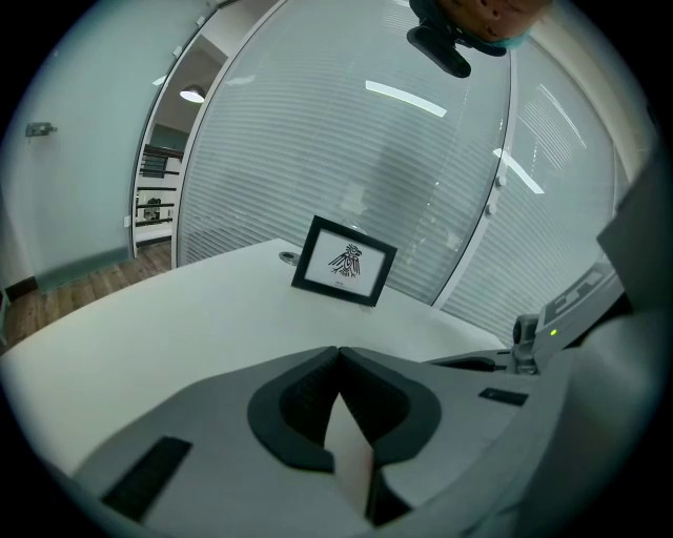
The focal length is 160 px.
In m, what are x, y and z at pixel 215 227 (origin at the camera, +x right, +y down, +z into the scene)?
(-0.446, -0.146, 0.495)

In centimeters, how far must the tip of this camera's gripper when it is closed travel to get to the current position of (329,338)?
7.0

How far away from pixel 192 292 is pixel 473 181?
2.059 feet

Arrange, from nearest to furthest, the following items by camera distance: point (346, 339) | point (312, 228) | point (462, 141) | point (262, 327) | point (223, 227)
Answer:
point (262, 327) → point (346, 339) → point (312, 228) → point (462, 141) → point (223, 227)

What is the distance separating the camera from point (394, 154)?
348 mm

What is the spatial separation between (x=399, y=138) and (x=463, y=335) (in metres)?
0.52

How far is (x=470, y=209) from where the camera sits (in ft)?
1.14

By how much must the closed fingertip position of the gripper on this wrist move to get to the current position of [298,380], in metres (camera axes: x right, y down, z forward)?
(-0.023, -0.007, -0.055)

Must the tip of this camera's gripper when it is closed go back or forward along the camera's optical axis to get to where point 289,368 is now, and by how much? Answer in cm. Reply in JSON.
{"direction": "back", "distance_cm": 4.6}

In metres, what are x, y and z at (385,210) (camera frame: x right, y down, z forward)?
(0.131, -0.149, 0.394)

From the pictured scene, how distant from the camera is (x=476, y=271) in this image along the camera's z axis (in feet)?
1.25

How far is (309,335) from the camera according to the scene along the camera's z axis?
164 millimetres

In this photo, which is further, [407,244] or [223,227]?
[223,227]

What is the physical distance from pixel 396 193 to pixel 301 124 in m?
0.34

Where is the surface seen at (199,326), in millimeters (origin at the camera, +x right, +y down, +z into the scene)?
(-123, 54, 112)

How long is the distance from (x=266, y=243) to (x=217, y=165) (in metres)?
0.41

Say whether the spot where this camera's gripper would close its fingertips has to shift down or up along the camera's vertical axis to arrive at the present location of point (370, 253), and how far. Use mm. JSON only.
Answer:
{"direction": "up", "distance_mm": 75}

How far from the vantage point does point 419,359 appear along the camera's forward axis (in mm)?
187

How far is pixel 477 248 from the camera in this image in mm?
365

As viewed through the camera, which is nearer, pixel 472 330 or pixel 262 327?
pixel 262 327

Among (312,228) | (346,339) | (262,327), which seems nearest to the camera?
(262,327)

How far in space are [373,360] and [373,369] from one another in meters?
0.01

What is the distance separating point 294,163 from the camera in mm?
394

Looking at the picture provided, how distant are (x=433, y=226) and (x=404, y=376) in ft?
1.42

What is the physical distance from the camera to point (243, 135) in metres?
0.39

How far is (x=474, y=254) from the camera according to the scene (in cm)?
37.1
